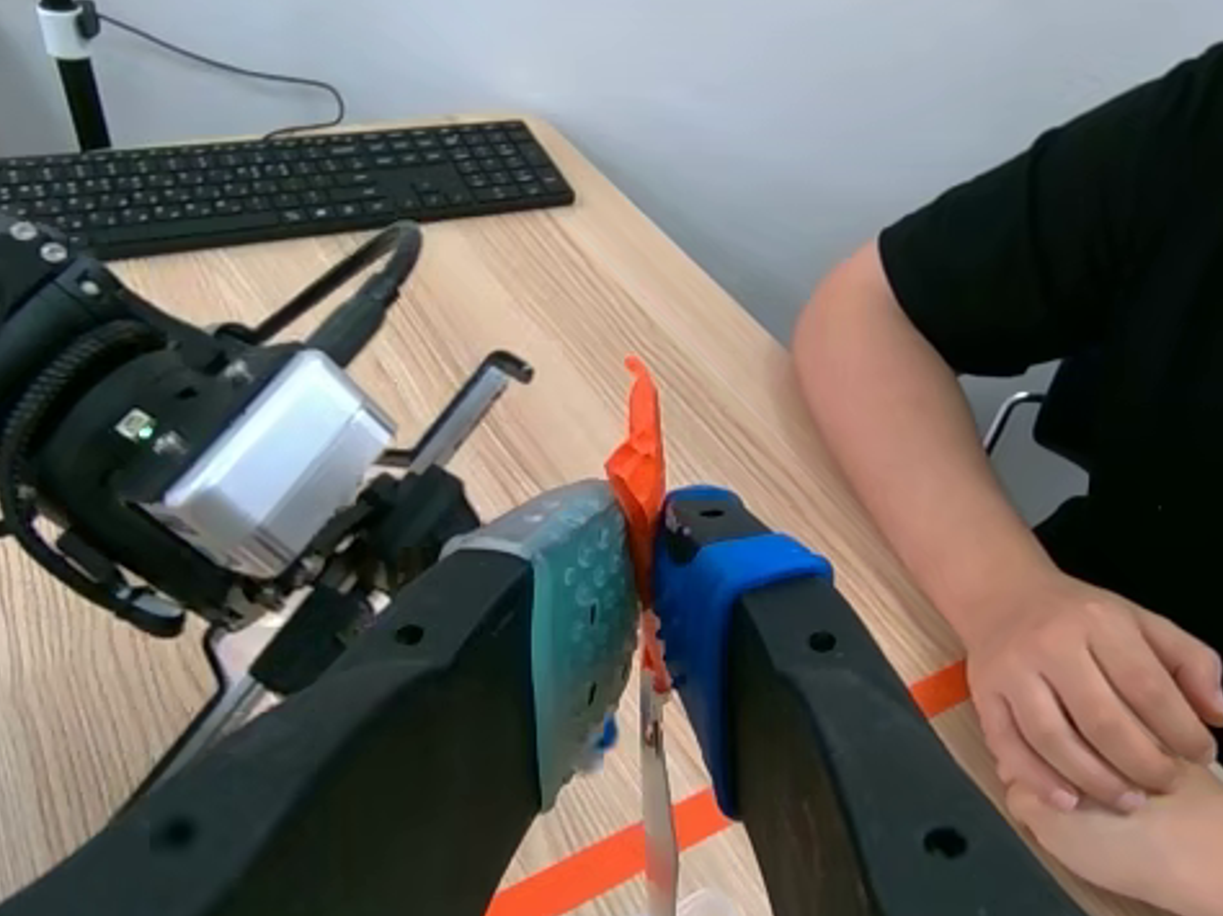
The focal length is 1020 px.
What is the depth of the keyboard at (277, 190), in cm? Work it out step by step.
Physical size ≈ 36.2 cm
Edge pixels: (22, 211), (557, 168)
Apparent size = √((557 - 22)² + (211 - 168)²) = 537 px
Depth = focal length × physical size / apparent size = 1020 × 36.2 / 537 = 68.8 cm
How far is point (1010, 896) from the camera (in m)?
0.063
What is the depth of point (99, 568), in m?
0.262
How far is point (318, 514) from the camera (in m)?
0.223
